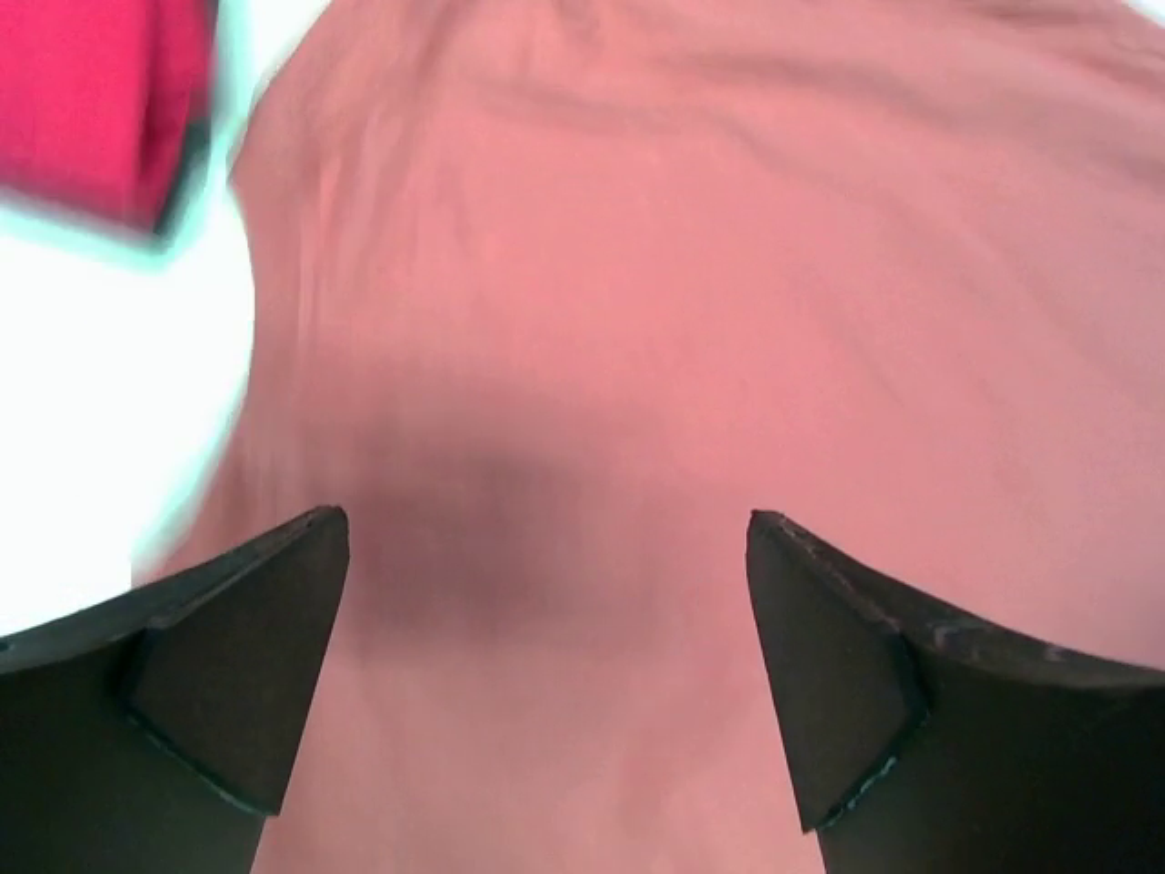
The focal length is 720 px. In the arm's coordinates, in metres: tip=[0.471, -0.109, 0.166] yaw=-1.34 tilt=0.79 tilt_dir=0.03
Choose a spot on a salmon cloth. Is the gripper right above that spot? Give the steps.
Salmon cloth: pixel (729, 310)
Spot straight below the gripper: (489, 447)
Gap right in the picture ≈ 0.096 m
Gap up in the picture ≈ 0.054 m
Picture right, in the arm's axes = (cos(yaw), sin(yaw)) = (cos(-1.34), sin(-1.34)) = (0.229, -0.973)
Picture up, in the arm's axes = (-sin(yaw), cos(yaw)) = (0.973, 0.229)
Move = gap right × picture right + gap up × picture up = 0.096 × (0.229, -0.973) + 0.054 × (0.973, 0.229) = (0.075, -0.081) m
New position = tip + move = (0.471, -0.109) + (0.075, -0.081) = (0.546, -0.190) m
Length of the move = √(0.075² + (-0.081)²) = 0.110 m
Lined up (within 0.02 m)? 0.110 ≥ 0.02, so no
